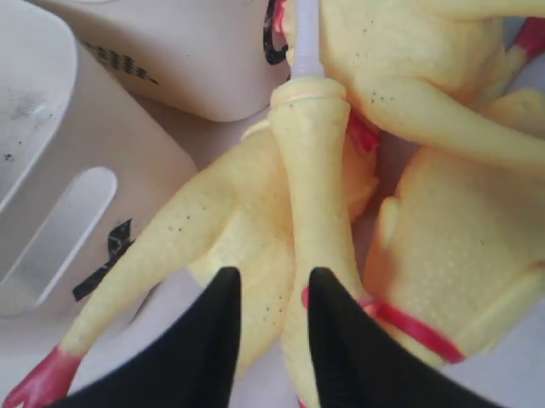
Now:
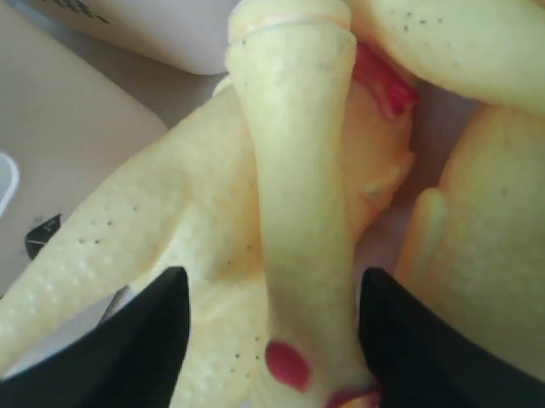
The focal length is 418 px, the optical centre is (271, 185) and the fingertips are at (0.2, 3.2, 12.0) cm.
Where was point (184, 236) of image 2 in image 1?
[233, 228]
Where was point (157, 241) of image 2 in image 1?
[217, 231]
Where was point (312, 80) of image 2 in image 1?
[330, 130]
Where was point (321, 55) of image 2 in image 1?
[335, 116]
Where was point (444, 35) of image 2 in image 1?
[394, 106]
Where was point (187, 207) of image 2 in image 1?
[235, 209]
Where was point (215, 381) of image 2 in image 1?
[253, 327]
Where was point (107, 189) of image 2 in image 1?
[184, 196]
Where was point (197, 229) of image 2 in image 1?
[242, 223]
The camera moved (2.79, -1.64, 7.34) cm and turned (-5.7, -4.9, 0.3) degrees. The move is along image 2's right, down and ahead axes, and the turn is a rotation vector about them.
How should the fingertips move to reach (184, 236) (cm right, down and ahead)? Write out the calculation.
Same point in image 1: (233, 228)
Lens distortion: small
Corrected for the turn = (233, 228) rotated by (5.7, 4.9, -0.3) degrees = (269, 186)
Parallax in x = 269 − 184 = 85 px
Pixels from centre = 269 − 271 = -2 px
Depth = (focal length × move right − pixels from centre × move ahead) / parallax = (418 × 2.79 − (-2) × 7.34) / 85 = (1166.22 − (-14.68)) / 85 = 1180.9 / 85 = 13.9 cm
Right of the camera = (x − centre x) × depth / focal length = (184 − 271) × 13.9 / 418 = -2.9 cm
Down from the camera = (y − centre y) × depth / focal length = (236 − 185) × 13.9 / 418 = 1.7 cm
From the fingertips = (right, down, depth) − fingertips = (-2.9, 1.7, 13.9) − (0.2, 3.2, 12.0) = (-3.1, -1.5, 1.9) cm
Between the fingers? no
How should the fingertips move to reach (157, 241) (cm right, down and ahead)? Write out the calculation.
Same point in image 1: (217, 231)
Lens distortion: small
Corrected for the turn = (217, 231) rotated by (5.7, 4.9, -0.3) degrees = (253, 189)
Parallax in x = 253 − 157 = 96 px
Pixels from centre = 253 − 271 = -18 px
Depth = (focal length × move right − pixels from centre × move ahead) / parallax = (418 × 2.79 − (-18) × 7.34) / 96 = (1166.22 − (-132.12)) / 96 = 1298.34 / 96 = 13.5 cm
Right of the camera = (x − centre x) × depth / focal length = (157 − 271) × 13.5 / 418 = -3.7 cm
Down from the camera = (y − centre y) × depth / focal length = (241 − 185) × 13.5 / 418 = 1.8 cm
From the fingertips = (right, down, depth) − fingertips = (-3.7, 1.8, 13.5) − (0.2, 3.2, 12.0) = (-3.9, -1.4, 1.5) cm
Between the fingers? no
